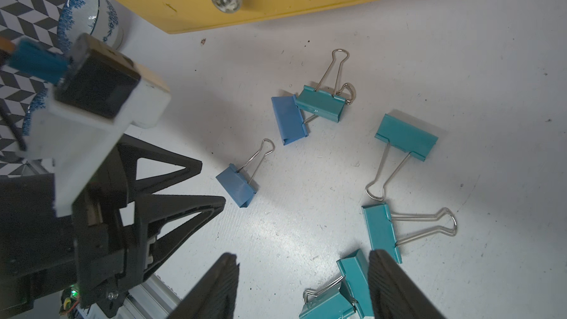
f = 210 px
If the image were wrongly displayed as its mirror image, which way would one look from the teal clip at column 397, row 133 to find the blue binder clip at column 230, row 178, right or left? right
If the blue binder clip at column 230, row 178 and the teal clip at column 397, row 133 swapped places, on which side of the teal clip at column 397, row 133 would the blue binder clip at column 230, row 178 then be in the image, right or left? right
